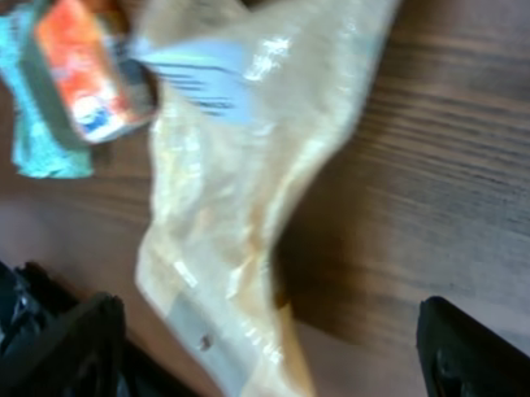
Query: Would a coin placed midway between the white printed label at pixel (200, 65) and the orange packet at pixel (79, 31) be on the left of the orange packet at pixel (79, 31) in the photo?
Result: no
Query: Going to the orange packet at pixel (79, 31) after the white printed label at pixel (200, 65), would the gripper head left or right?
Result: left
